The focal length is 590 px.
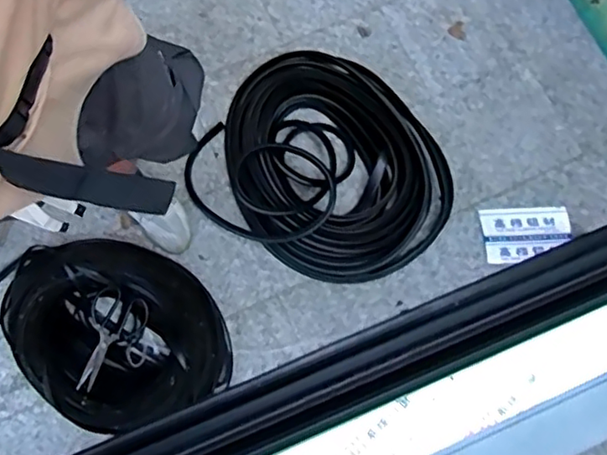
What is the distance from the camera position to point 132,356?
4.357 feet

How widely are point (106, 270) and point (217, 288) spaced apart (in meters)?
0.283

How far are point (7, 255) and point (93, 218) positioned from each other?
214 mm

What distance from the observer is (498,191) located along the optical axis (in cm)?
155.4

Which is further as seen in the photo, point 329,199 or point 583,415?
point 329,199

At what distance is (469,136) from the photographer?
1563 mm

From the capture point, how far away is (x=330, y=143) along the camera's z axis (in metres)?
1.466

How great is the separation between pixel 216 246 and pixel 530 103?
2.957ft

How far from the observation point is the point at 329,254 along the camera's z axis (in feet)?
4.639

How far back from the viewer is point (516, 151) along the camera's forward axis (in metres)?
1.580

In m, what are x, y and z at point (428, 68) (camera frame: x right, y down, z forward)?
(0.326, -0.425, 1.569)

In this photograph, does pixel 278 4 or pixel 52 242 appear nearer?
pixel 52 242

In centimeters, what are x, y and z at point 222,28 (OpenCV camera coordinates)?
(-21.5, -53.2, 150.3)

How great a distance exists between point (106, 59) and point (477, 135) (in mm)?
1246

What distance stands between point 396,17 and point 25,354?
4.033ft

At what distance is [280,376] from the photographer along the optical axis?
34.1cm

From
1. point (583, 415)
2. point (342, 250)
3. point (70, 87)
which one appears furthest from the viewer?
point (342, 250)

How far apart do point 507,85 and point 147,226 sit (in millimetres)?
998

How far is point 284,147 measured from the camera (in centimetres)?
137.0

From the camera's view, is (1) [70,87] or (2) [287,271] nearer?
(1) [70,87]

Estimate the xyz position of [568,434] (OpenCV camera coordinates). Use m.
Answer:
(0.115, 0.089, 0.293)

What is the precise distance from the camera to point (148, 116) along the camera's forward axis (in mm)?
702

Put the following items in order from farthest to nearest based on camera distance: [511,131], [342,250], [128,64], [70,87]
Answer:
[511,131] > [342,250] > [128,64] > [70,87]
